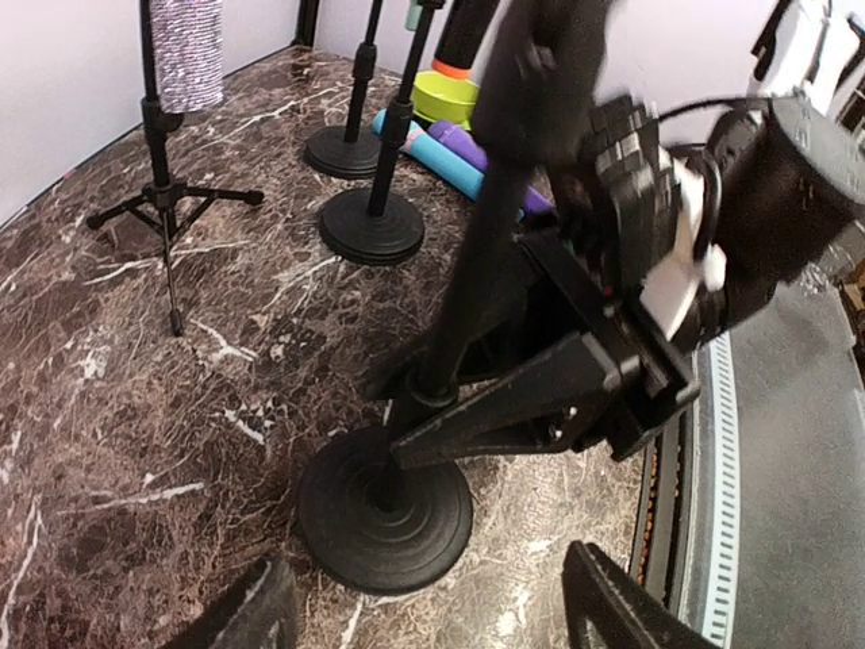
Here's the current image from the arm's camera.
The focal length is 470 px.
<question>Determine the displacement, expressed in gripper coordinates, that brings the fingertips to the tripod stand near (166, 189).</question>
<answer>Left: 8.5 in; up: 2.1 in; forward: 11.5 in</answer>
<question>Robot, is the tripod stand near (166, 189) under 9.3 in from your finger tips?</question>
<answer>No</answer>
